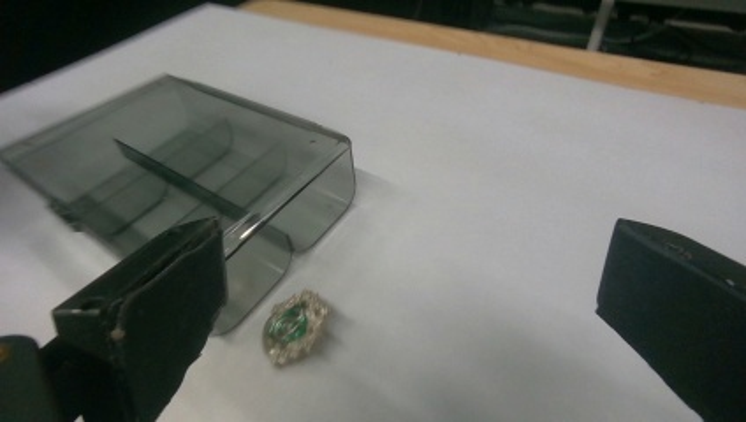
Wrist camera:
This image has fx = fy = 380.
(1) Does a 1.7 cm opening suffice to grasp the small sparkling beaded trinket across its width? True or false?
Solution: false
